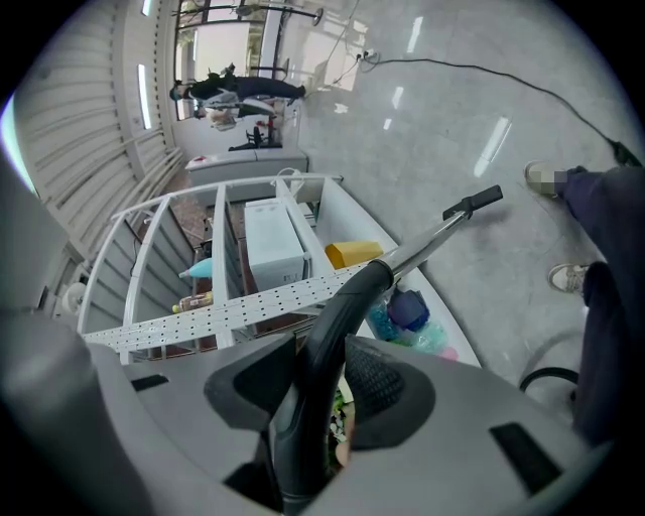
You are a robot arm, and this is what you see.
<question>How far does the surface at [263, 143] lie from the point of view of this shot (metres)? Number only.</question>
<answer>3.050</answer>
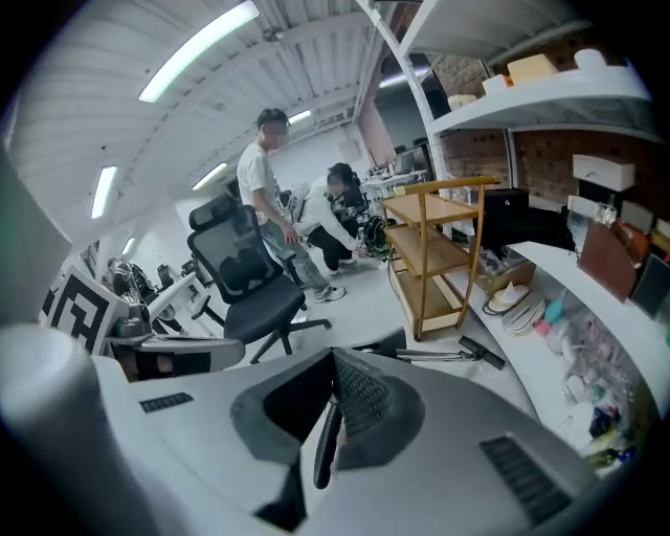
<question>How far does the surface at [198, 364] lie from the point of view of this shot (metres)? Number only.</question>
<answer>0.098</answer>
